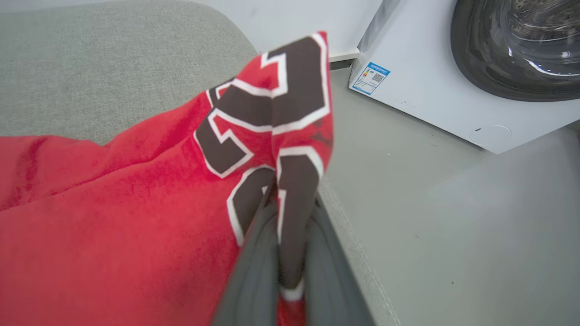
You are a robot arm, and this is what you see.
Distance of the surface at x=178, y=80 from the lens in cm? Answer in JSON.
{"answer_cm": 20.8}
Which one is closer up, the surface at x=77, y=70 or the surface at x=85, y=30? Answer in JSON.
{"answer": "surface at x=77, y=70"}
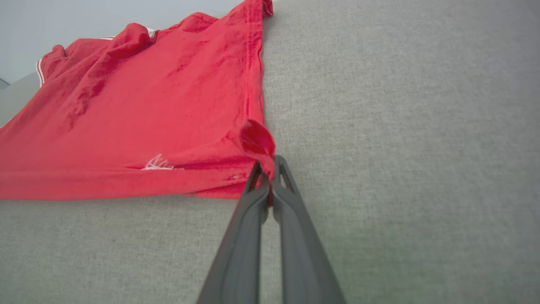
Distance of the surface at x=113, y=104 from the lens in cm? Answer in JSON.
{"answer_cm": 20.9}
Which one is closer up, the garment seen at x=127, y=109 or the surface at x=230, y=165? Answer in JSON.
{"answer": "surface at x=230, y=165"}
